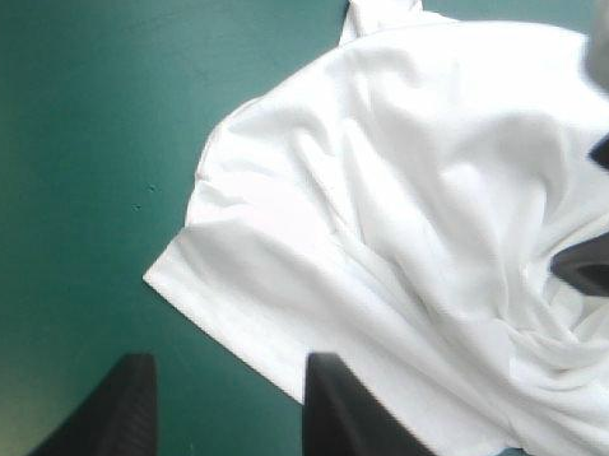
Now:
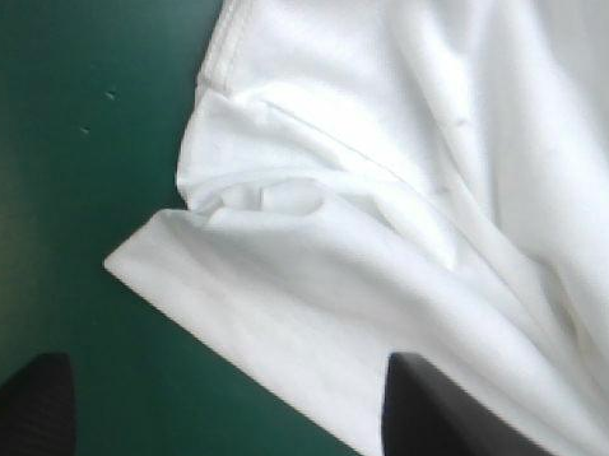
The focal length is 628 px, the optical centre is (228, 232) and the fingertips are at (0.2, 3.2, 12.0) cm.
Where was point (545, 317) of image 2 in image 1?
[402, 296]
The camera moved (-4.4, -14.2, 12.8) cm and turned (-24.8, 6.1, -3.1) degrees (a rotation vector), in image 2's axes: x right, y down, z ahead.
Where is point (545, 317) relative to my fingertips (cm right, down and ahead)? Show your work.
In image 1: (402, 296)
Lens distortion: small
With the camera's turn undone = (402, 296) rotated by (24.8, -6.1, 3.1) degrees = (341, 26)
Parallax in y = 26 - 317 = -291 px
Pixels from centre = 26 - 232 = -206 px
Depth = (focal length * move down - pixels from centre * move ahead) / parallax = (628 * (-14.2) - (-206) * 12.8) / (-291) = (-8917.6 - (-2636.8)) / (-291) = -6280.8 / (-291) = 21.6 cm
Right of the camera = (x - centre x) * depth / focal length = (545 - 228) * 21.6 / 628 = 10.9 cm
Down from the camera = (y - centre y) * depth / focal length = (317 - 232) * 21.6 / 628 = 2.9 cm
From the fingertips = (right, down, depth) - fingertips = (10.9, 2.9, 21.6) - (0.2, 3.2, 12.0) = (10.7, -0.3, 9.6) cm
Is that point where the fingertips would close? no
